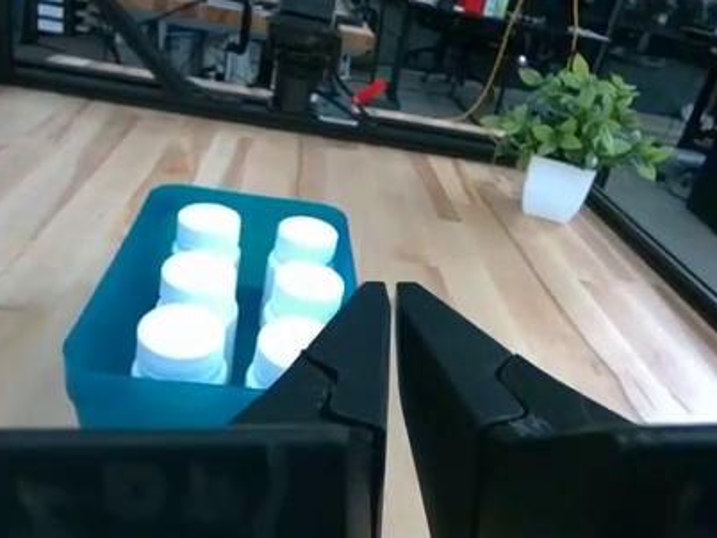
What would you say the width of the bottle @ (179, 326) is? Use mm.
32 mm
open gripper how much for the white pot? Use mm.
61 mm
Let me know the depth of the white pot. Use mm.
589 mm
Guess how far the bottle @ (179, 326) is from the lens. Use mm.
230 mm
